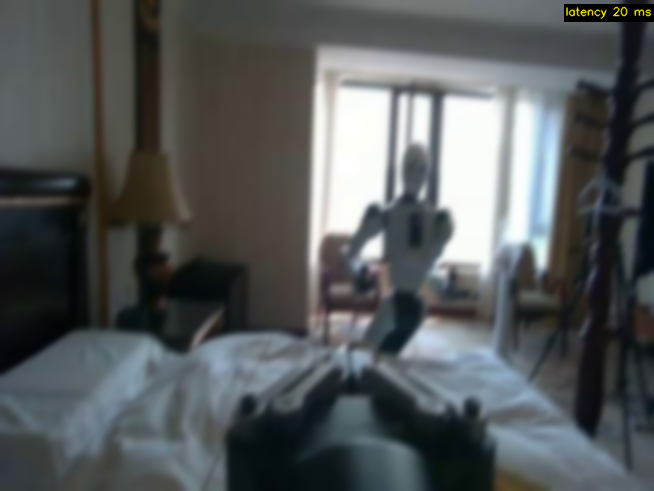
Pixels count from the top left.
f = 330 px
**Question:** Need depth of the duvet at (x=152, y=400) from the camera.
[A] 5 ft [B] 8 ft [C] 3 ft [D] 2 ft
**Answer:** C

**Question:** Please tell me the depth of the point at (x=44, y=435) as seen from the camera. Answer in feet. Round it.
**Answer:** 3 ft

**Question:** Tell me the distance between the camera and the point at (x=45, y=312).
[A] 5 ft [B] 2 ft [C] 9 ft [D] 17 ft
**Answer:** A

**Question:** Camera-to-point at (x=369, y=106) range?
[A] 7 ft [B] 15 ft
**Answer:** B

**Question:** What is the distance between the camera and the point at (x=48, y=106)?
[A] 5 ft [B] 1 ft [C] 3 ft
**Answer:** A

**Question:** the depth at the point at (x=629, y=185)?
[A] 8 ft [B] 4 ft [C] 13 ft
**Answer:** C

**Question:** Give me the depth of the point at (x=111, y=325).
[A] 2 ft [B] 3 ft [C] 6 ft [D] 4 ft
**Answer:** C

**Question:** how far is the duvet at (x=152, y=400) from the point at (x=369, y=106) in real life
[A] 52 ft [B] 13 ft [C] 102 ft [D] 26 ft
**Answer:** B

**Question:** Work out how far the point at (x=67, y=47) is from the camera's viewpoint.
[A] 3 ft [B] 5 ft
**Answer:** B

